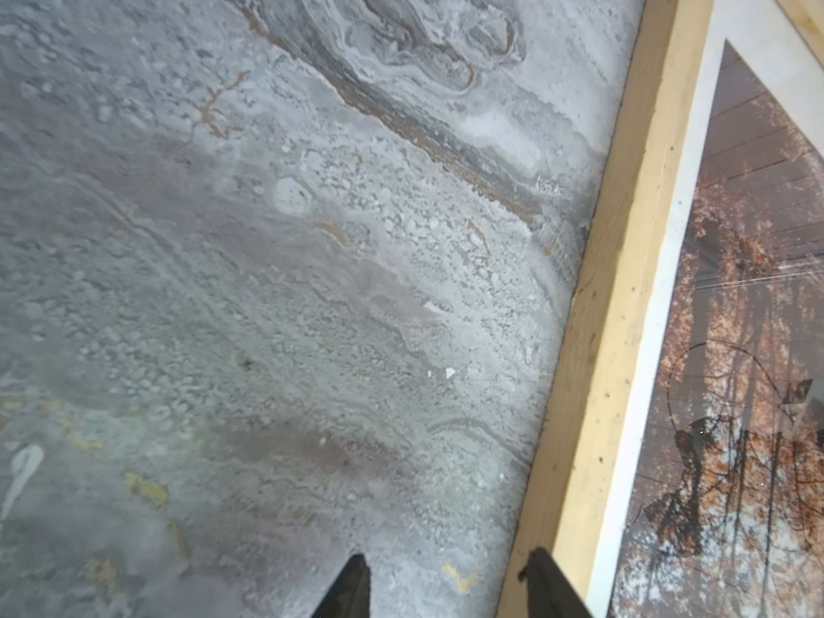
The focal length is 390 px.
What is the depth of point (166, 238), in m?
0.100
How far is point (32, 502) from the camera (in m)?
0.088
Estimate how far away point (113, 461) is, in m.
0.094
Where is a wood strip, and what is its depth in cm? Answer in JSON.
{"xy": [564, 508], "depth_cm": 12.9}
